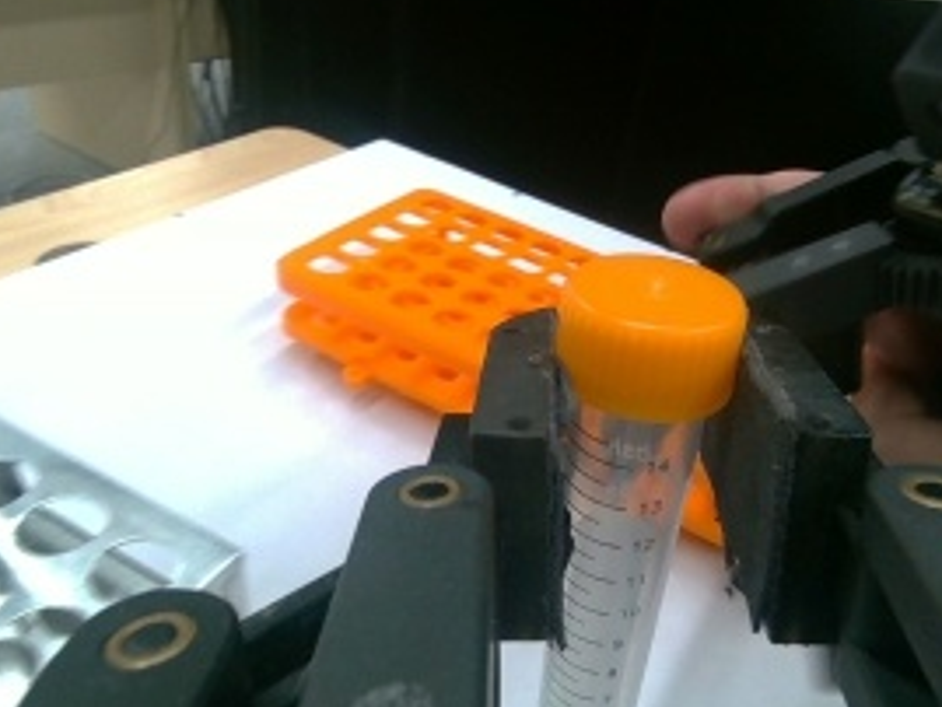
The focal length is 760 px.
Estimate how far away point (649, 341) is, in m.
0.089
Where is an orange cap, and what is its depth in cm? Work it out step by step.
Location: (653, 316)
Endpoints: (558, 339), (740, 339)
Size in pixels = 740 - 558 = 182 px
Real size ≈ 2.2 cm
Distance from the camera = focal length * real size / size in pixels = 760 * 2.2 / 182 = 9.2 cm
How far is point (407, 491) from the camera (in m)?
0.072
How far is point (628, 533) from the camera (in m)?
0.102
